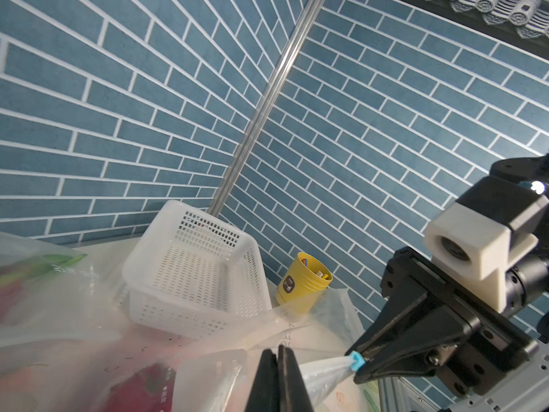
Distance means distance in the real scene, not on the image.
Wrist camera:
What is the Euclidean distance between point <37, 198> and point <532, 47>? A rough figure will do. 106 centimetres
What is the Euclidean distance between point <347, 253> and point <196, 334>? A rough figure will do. 49 centimetres
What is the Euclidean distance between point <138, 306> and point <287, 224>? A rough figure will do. 50 centimetres
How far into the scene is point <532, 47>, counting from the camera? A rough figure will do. 55 centimetres
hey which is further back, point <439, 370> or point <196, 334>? Point <196, 334>
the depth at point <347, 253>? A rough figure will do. 71 centimetres
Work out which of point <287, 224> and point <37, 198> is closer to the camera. Point <37, 198>
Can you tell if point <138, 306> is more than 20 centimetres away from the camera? Yes
